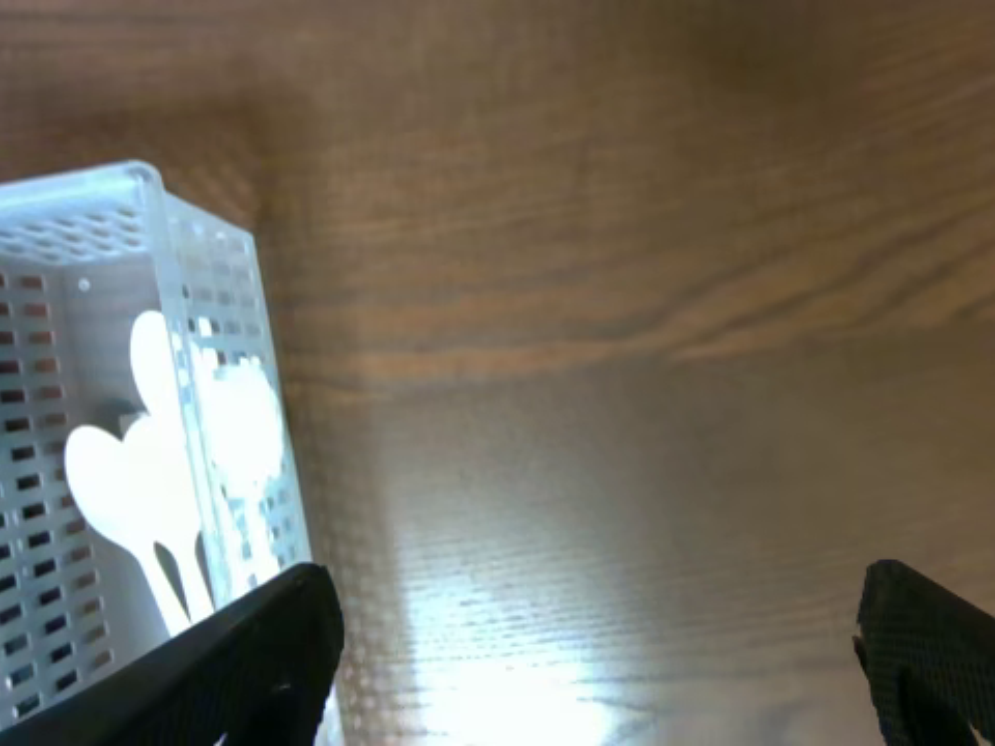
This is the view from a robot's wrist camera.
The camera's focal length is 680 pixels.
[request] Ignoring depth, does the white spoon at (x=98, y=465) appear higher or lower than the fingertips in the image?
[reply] higher
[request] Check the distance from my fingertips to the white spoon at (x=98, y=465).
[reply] 32.9 centimetres
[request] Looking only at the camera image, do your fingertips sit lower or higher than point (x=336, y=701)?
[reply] higher
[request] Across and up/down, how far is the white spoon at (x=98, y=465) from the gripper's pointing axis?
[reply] left: 23.8 centimetres and down: 10.5 centimetres
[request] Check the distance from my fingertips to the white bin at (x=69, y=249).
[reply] 33.6 centimetres
